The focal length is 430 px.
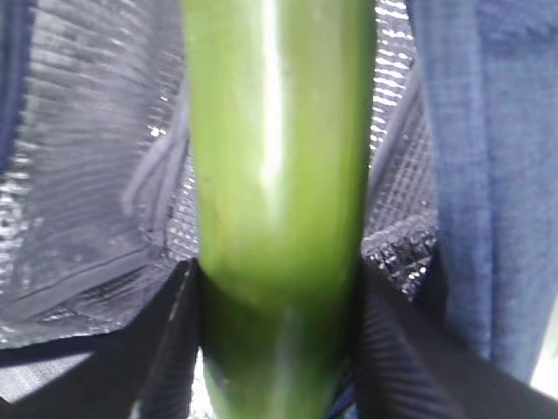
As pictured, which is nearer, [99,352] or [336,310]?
[99,352]

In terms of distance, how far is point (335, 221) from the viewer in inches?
3.58

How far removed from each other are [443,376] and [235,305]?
0.153 feet

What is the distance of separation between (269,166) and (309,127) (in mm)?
11

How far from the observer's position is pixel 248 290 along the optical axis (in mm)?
94

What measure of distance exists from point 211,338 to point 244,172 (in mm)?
45

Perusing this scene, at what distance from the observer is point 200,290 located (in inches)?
4.06

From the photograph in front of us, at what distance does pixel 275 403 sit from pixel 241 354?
16 mm

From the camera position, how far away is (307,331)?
98mm

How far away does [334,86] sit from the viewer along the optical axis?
8.1 centimetres

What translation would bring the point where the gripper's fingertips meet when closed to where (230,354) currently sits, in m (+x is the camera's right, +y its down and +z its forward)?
(-0.011, 0.013, -0.019)

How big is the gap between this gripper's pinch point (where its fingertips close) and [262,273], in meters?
0.031

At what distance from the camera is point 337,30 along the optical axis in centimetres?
7.8

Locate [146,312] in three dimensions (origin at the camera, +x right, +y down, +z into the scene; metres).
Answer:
(-0.027, 0.024, 0.087)

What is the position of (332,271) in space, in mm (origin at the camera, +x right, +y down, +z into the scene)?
(12, 17, 96)

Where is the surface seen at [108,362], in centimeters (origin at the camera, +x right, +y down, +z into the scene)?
(-2.8, 2.8, 7.1)

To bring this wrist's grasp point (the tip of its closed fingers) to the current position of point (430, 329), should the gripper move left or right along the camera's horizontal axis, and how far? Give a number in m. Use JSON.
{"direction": "right", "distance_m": 0.030}

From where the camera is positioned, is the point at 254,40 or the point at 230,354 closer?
the point at 254,40

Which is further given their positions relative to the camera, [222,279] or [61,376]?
[222,279]

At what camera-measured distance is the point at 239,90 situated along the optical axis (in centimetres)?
8.1

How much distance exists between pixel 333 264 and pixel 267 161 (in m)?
0.029

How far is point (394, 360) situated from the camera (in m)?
0.076

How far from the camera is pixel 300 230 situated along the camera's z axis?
0.088m

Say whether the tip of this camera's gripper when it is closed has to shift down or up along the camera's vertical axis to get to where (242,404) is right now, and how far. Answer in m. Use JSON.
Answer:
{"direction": "down", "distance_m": 0.026}
